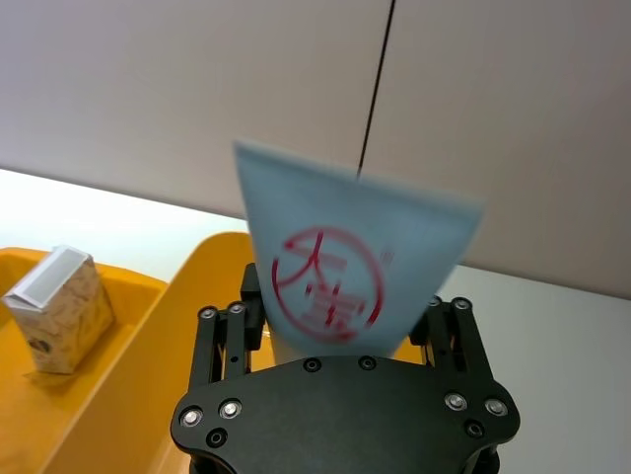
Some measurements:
Question: The point at (x=173, y=373) is how far from the camera? Answer in centimetres.
Answer: ~33.4 cm

Question: I want to know how far the point at (x=77, y=21) is from the camera. Answer in centimetres.
Answer: ~44.0 cm

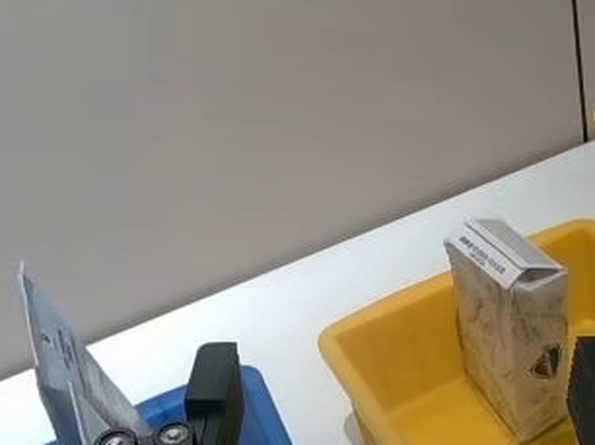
Question: The point at (x=419, y=210) is how far from the camera? Answer in centimetres.
Answer: ~67.5 cm

Question: I want to know how far the point at (x=455, y=208) is from the camera. Answer in centimetres.
Answer: ~65.9 cm

